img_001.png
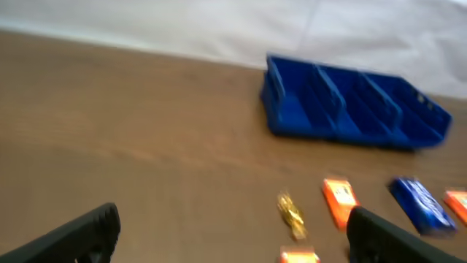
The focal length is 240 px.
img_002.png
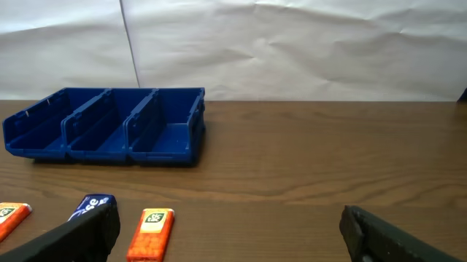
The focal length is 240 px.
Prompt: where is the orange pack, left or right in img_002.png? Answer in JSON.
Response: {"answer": "left"}

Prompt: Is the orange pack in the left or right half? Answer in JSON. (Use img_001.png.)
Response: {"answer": "right"}

